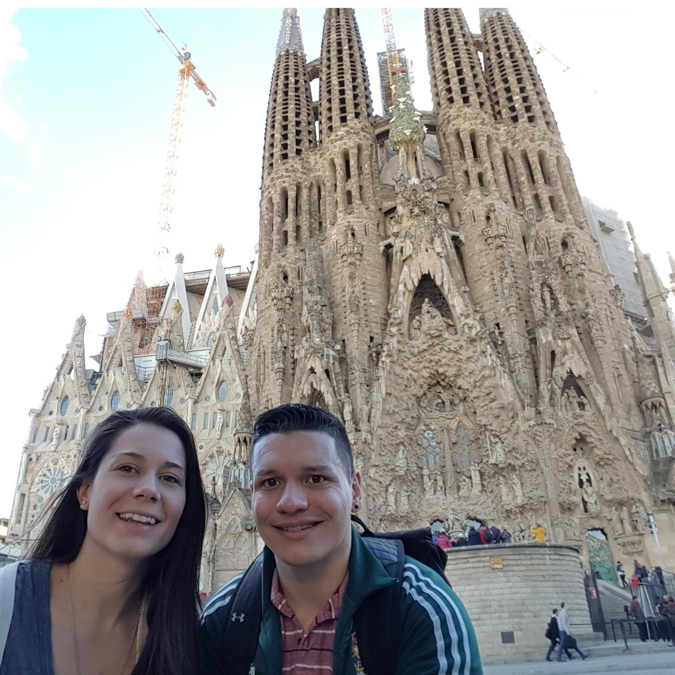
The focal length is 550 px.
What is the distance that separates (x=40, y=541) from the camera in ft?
7.19

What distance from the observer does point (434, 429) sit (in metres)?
20.9

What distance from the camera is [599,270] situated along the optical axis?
22.7 meters

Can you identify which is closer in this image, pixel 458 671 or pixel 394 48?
pixel 458 671

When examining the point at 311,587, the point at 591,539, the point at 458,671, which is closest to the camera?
the point at 458,671

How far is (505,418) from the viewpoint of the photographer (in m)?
19.3

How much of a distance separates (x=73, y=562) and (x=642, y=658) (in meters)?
9.24

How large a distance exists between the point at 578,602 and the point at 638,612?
1.27 m

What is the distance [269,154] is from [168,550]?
2854 centimetres

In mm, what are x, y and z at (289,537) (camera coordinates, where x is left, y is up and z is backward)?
(164, -680, -1886)

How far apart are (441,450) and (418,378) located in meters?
2.81

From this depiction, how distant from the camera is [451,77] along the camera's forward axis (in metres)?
28.3

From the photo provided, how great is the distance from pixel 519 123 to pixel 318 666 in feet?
92.6

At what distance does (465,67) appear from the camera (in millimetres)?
28406

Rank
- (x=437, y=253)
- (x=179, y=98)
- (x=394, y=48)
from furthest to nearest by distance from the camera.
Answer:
(x=179, y=98) > (x=394, y=48) > (x=437, y=253)

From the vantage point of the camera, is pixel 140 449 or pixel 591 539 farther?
pixel 591 539

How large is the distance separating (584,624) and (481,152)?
20164 mm

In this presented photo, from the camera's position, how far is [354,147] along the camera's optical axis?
2719 cm

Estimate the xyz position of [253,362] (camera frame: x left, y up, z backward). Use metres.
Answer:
(3.57, -1.07, -23.61)

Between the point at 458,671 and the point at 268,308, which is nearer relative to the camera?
the point at 458,671

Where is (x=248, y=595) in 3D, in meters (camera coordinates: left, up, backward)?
(0.33, -0.95, -2.03)

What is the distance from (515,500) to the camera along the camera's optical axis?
1819cm

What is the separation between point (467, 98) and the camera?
27531 mm
